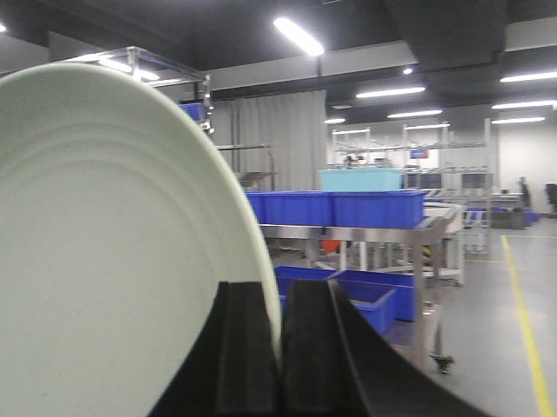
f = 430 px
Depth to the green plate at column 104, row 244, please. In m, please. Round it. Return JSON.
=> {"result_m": 0.17}
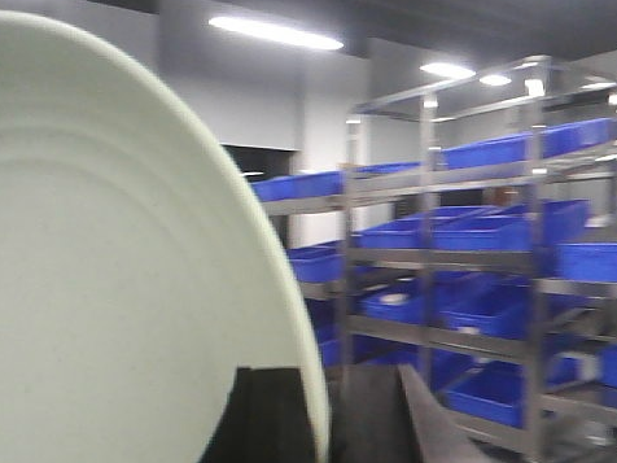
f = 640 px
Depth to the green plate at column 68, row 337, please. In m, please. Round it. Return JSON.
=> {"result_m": 0.17}
